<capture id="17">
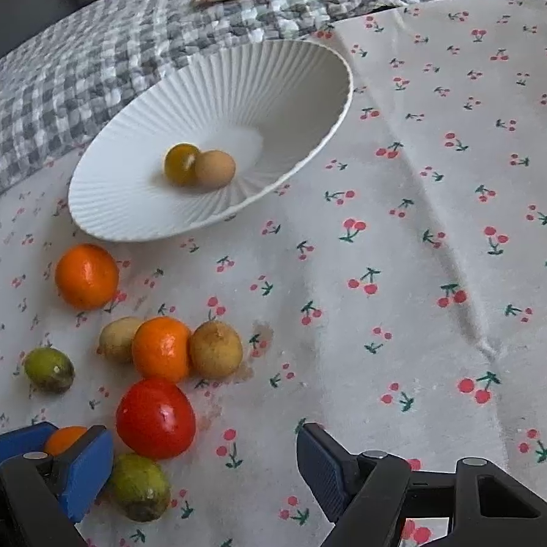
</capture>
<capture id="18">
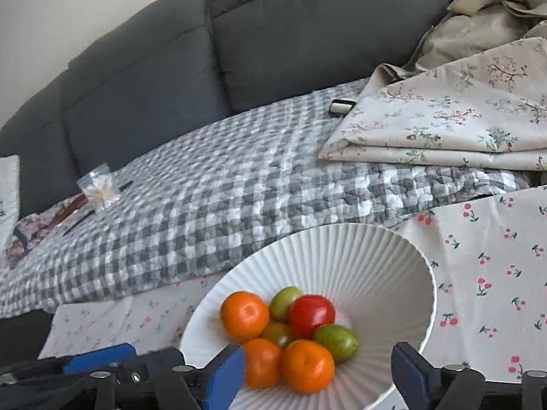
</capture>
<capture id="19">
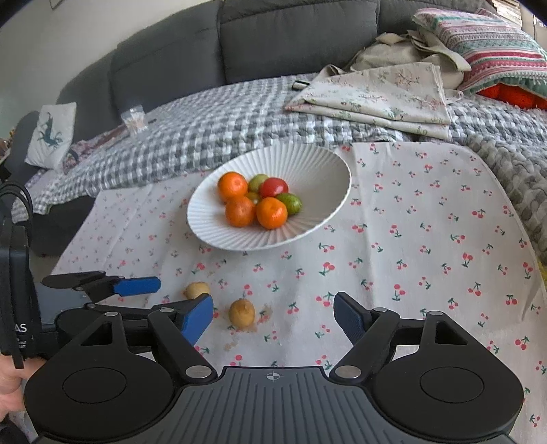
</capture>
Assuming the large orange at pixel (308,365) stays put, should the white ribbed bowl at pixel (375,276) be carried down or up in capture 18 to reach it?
Down.
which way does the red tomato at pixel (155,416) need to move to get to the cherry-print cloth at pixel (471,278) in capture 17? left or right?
Right.
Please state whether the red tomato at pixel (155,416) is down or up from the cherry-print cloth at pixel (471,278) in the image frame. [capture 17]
Down.
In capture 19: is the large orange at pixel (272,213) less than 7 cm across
Yes.
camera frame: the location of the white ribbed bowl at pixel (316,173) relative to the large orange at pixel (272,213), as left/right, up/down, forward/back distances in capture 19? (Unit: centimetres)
6 cm right, 6 cm up, 6 cm forward.
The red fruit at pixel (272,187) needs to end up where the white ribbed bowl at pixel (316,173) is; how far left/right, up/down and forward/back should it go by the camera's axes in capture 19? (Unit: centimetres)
6 cm right, 2 cm up, 1 cm forward.
